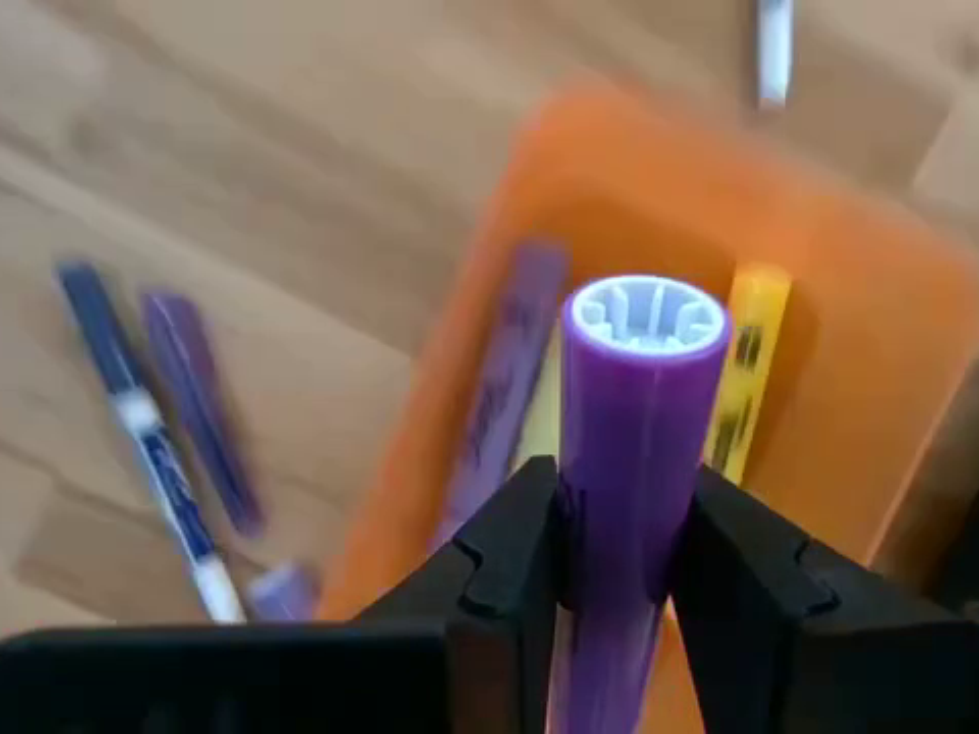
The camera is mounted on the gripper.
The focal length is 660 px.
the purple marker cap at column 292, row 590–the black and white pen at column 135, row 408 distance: 81 millimeters
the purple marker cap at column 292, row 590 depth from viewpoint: 230 millimeters
